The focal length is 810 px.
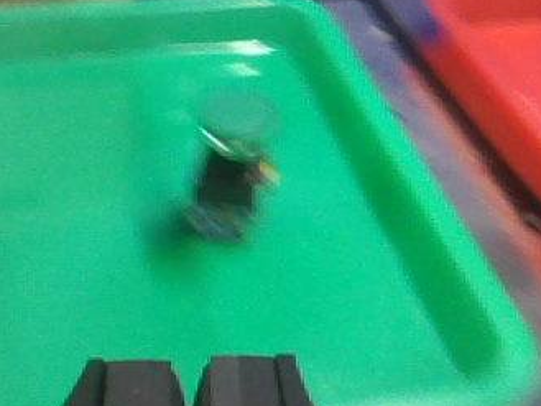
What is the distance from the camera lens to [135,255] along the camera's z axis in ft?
1.333

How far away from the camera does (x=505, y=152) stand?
50.3 centimetres

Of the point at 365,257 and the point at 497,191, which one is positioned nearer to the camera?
the point at 365,257

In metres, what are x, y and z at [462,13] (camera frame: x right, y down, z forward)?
(0.135, -0.134, 0.595)

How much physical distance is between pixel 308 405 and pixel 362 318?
0.299 m

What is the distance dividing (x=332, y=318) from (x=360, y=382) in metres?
0.036

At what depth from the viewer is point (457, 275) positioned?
390 millimetres

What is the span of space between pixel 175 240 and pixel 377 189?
0.114 metres

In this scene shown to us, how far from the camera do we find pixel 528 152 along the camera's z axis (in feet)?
1.590

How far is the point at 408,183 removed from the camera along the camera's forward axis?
1.407 ft

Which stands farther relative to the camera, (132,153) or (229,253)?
(132,153)

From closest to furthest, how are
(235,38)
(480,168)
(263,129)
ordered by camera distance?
1. (263,129)
2. (480,168)
3. (235,38)

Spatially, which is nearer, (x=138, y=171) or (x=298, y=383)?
(x=298, y=383)

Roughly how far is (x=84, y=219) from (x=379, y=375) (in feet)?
0.551

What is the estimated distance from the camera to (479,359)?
0.372 metres

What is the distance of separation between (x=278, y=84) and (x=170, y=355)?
0.220 meters

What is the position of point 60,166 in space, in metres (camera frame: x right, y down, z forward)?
(-0.117, -0.020, 0.444)

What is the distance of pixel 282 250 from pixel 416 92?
7.03 inches

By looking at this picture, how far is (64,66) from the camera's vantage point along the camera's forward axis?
0.511 meters

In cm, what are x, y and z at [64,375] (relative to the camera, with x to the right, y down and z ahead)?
(-9.1, 7.6, 35.1)

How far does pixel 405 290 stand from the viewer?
16.26 inches

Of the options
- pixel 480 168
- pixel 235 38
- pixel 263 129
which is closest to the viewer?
pixel 263 129

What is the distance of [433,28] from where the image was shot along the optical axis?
603mm
